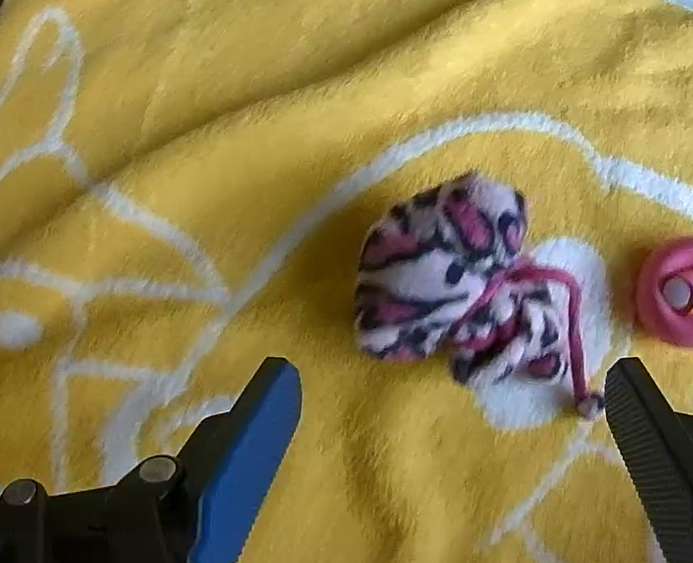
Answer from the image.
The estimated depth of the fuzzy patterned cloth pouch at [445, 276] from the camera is 14.1 cm.
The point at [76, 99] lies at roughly 17.6 cm from the camera.
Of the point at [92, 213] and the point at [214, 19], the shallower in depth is the point at [92, 213].
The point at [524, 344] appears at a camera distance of 14.8 cm.
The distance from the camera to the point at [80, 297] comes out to 16.2 cm.
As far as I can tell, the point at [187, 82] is 18.2 cm from the camera.
